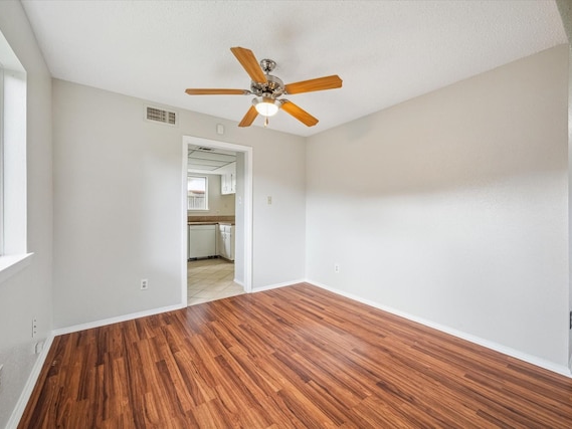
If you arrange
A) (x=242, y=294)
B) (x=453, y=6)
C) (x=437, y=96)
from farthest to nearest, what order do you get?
(x=242, y=294), (x=437, y=96), (x=453, y=6)

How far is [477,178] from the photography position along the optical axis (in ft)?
7.39

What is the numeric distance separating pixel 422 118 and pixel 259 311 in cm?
290

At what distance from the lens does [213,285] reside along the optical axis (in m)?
4.13

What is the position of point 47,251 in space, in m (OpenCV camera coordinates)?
(-2.11, 0.33, 2.31)

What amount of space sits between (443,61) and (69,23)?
2.85m

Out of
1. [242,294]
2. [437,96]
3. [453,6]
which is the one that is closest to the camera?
[453,6]

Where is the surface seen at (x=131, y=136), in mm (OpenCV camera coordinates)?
(-1720, -875, 2862)

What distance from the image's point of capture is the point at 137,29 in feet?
5.99

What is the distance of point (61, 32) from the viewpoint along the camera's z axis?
1.88 metres

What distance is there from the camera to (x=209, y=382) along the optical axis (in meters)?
1.81

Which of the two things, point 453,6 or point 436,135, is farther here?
point 436,135

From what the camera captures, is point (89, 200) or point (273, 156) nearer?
point (89, 200)

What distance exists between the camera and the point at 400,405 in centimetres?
156

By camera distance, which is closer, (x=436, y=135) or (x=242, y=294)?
(x=436, y=135)

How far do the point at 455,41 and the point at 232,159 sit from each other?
4394 millimetres

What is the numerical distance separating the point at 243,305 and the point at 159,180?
1866 mm

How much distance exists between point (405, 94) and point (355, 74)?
2.46 ft

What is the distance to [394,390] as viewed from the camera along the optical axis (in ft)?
5.54

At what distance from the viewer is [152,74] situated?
7.92ft

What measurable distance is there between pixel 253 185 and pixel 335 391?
2.77 metres

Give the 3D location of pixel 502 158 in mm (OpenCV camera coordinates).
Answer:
(1877, -487, 2089)

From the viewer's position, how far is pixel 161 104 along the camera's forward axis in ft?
9.95
